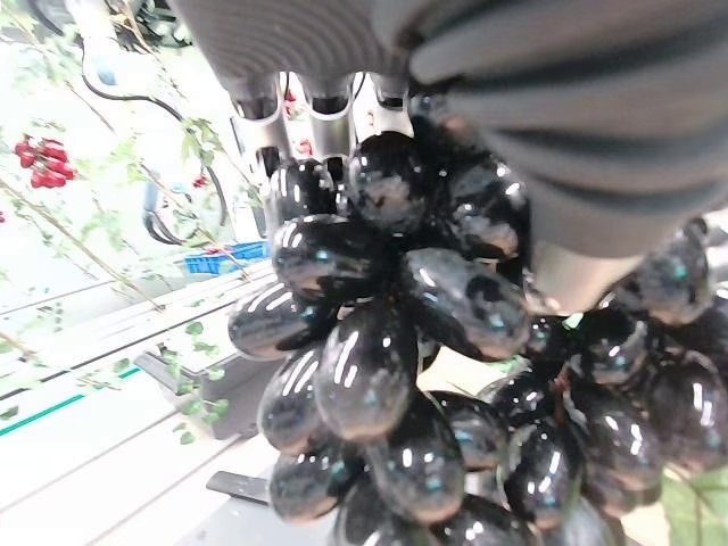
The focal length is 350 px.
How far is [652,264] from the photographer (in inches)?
2.83

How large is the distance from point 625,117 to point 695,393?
0.07 meters

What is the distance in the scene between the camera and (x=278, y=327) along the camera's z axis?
7.5cm

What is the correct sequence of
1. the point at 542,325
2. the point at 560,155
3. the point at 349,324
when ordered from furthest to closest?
the point at 542,325
the point at 349,324
the point at 560,155

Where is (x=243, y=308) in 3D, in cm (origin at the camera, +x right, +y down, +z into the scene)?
(-2.9, 0.4, 8.0)

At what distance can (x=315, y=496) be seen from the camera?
2.66 inches

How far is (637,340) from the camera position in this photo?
8.1 centimetres

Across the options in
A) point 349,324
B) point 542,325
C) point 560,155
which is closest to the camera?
point 560,155

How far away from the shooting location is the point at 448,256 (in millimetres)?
69

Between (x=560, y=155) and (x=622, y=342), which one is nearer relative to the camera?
(x=560, y=155)

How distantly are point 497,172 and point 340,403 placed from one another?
5.3cm

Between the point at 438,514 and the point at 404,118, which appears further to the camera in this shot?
the point at 404,118

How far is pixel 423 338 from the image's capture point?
0.07m

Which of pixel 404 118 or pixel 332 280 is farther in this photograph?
pixel 404 118

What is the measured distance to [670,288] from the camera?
73 mm

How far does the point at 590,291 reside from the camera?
6.2 centimetres

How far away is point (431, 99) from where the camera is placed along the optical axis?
69 mm

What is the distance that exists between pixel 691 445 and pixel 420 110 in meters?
0.09

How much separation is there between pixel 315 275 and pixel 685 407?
0.281 ft

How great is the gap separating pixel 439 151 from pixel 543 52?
0.04 meters

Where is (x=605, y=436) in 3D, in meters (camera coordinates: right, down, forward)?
(0.052, 0.032, 0.079)

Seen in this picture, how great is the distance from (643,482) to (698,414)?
2.0 cm

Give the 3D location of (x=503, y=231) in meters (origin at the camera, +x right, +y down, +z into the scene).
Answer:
(0.026, -0.012, 0.070)
